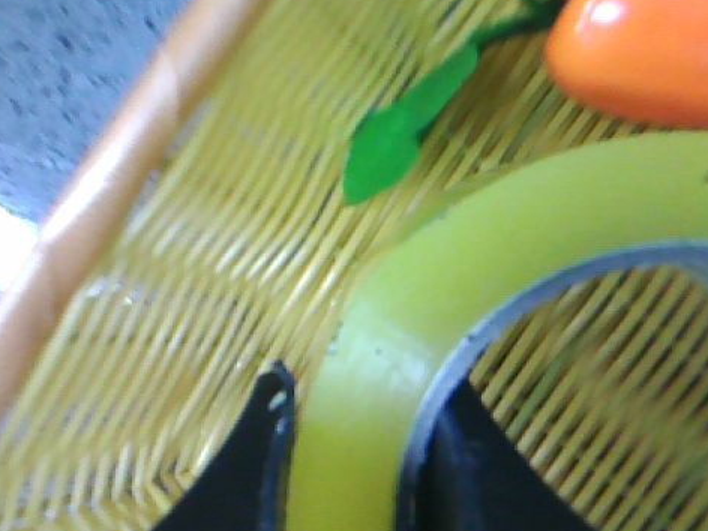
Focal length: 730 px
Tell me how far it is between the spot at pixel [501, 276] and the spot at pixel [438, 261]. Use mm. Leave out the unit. 8
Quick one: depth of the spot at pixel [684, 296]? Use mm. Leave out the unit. 202
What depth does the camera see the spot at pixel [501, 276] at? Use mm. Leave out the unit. 92
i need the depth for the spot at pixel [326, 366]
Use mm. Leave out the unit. 94
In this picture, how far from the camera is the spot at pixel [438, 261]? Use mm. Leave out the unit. 93
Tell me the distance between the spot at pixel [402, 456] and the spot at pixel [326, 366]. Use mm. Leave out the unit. 15
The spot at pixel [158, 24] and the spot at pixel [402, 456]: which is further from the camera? spot at pixel [158, 24]
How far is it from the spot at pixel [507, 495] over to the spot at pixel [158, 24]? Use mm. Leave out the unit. 169
